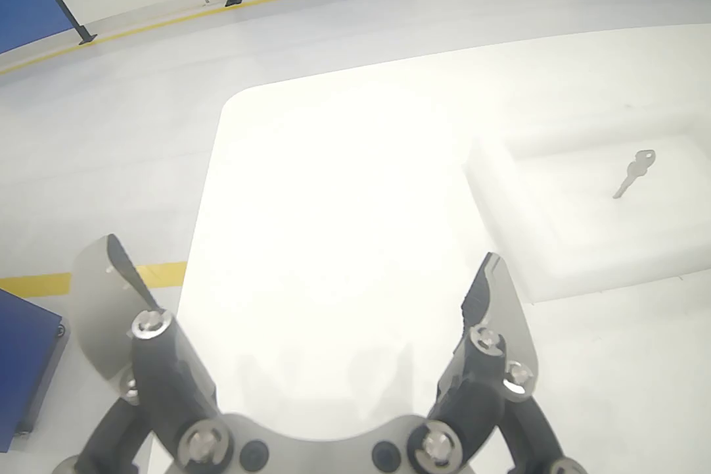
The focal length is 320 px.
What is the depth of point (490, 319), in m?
0.09
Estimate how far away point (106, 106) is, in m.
2.01
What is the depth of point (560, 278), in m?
0.22
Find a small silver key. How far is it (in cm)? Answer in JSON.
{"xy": [633, 174], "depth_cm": 25.7}
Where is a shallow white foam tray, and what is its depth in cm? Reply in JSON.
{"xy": [508, 234], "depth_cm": 27.0}
